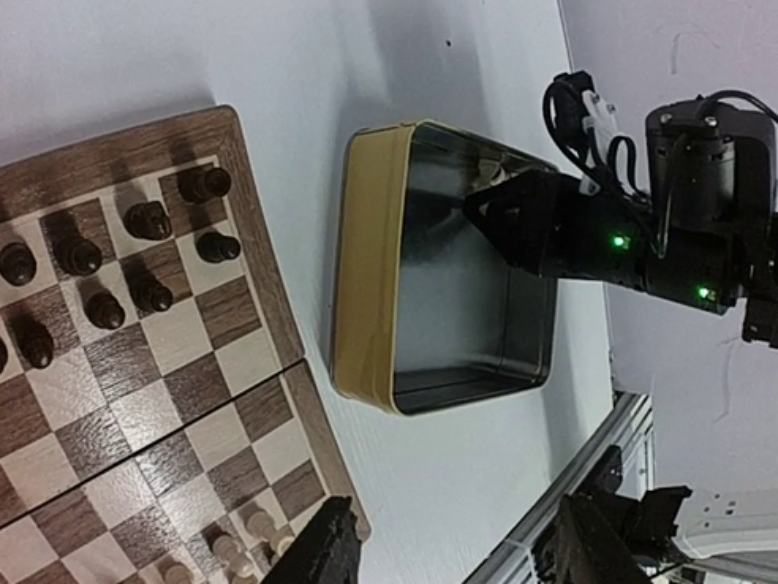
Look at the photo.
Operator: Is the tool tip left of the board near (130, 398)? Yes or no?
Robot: No
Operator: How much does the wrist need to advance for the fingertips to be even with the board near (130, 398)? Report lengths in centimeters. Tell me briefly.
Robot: Roughly 10.0 cm ahead of the tips.
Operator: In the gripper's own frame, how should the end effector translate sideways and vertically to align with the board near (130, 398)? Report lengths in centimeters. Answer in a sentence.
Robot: You'd move 15.5 cm left and 6.9 cm down.
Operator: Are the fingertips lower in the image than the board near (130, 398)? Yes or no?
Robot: Yes.
